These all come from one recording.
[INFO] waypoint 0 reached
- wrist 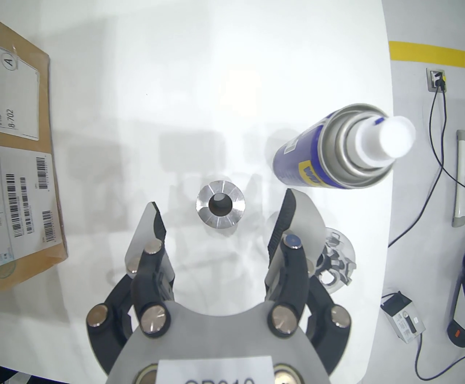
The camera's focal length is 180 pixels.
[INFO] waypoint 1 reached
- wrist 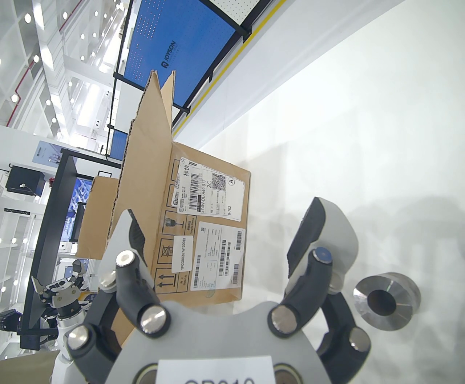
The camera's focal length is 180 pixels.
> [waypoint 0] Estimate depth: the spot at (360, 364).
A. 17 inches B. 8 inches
B
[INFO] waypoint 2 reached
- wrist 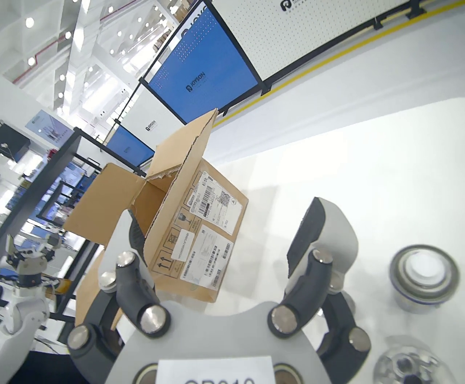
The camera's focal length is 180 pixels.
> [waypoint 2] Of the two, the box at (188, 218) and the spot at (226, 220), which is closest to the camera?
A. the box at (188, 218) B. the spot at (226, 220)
A
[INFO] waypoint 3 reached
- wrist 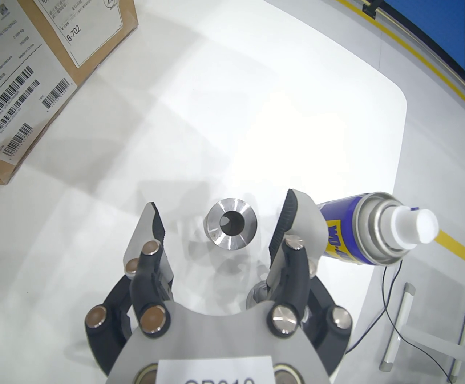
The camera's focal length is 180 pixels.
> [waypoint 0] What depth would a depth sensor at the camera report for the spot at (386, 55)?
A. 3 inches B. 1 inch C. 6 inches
C
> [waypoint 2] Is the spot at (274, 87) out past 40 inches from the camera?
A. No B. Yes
B
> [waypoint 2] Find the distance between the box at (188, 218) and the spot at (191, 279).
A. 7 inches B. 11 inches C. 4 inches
C
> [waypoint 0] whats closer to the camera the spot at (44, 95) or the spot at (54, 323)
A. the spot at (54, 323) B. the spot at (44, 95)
B
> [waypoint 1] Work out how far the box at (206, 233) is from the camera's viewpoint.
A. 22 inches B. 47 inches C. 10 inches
C
